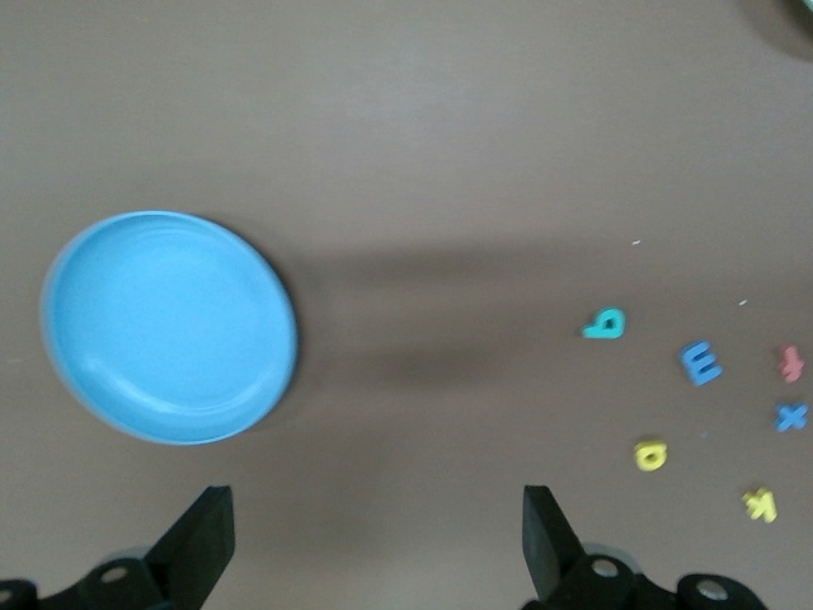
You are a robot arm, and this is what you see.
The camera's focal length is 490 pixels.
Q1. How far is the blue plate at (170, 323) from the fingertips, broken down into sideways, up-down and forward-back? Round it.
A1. 8 in to the left, 1 in up, 10 in forward

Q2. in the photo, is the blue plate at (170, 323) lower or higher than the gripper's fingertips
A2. higher

